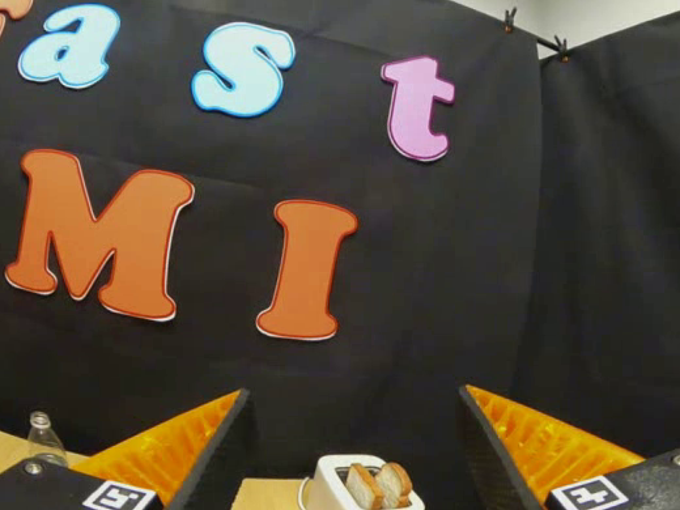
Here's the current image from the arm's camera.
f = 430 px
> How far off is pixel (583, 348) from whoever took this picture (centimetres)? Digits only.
81.2
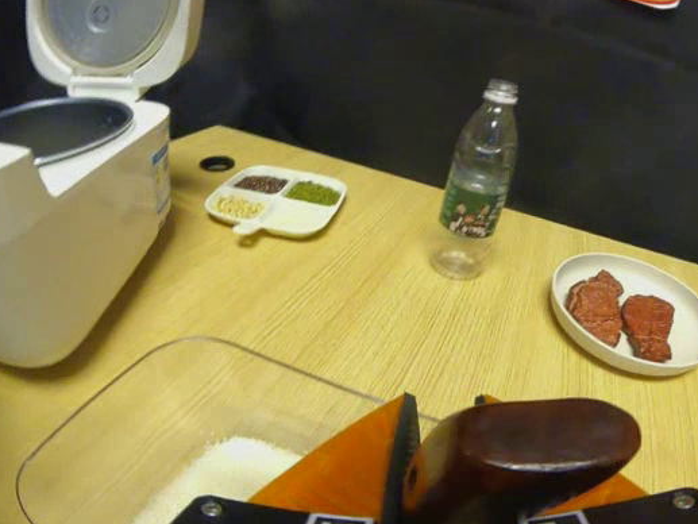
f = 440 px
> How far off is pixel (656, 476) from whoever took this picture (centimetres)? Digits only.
21.8
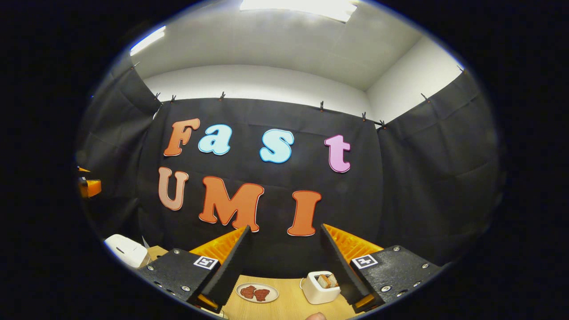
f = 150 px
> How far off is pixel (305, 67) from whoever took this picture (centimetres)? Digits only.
253.5
